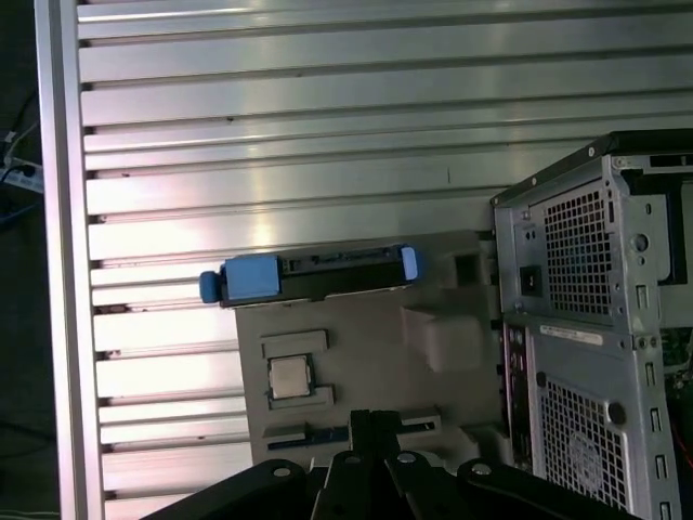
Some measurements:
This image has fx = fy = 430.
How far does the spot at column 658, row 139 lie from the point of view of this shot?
It's about 0.215 m away.

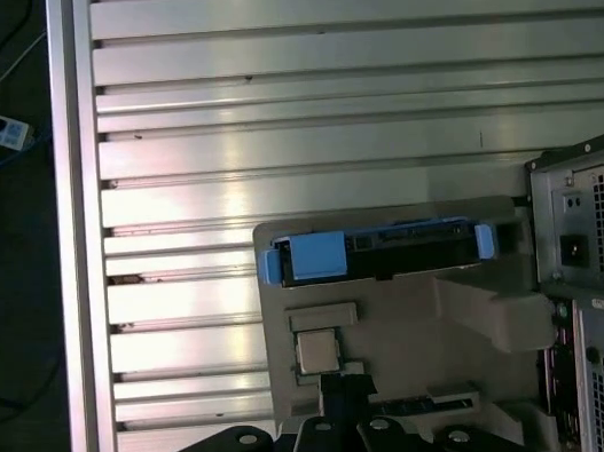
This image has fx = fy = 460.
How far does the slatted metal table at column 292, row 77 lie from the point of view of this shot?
It's about 0.387 m away.

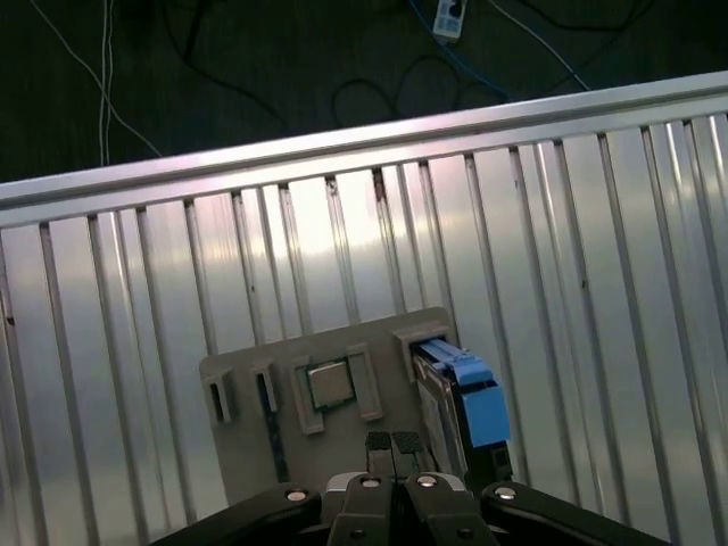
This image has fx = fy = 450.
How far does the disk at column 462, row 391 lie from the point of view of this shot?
It's about 0.221 m away.

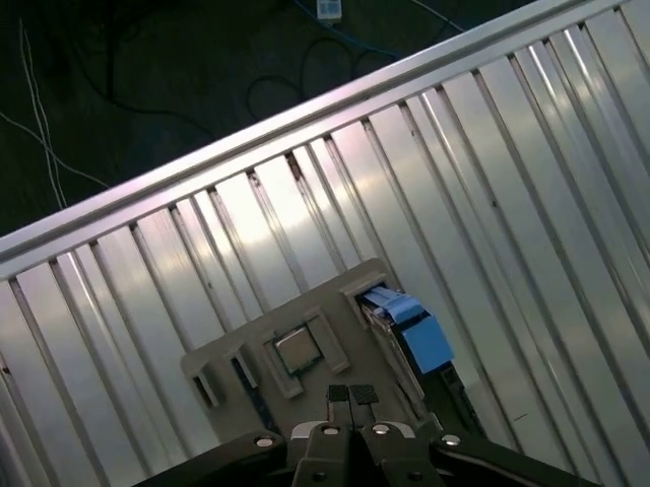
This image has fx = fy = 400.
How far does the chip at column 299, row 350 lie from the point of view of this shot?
It's about 0.358 m away.

